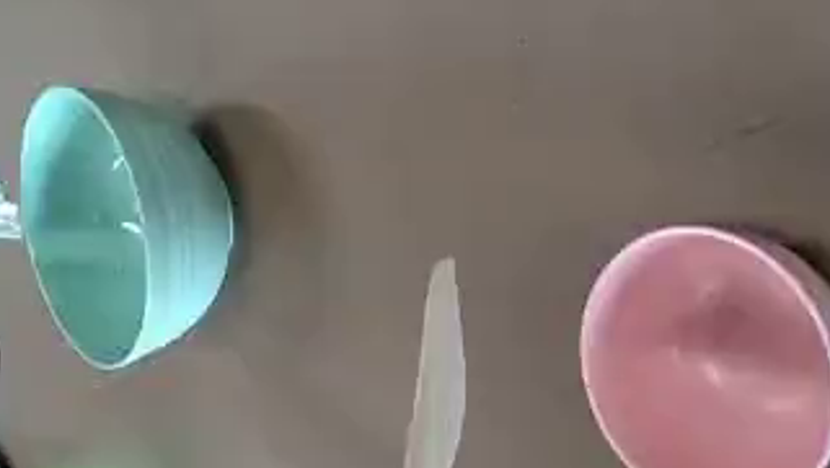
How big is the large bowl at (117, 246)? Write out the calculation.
True size ≈ 18.6 cm
Edge pixels: (77, 89), (171, 340)
Apparent size = sqrt((171 - 77)^2 + (340 - 89)^2) = 268 px
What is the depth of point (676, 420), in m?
0.446
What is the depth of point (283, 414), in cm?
74.3
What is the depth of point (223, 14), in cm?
69.1
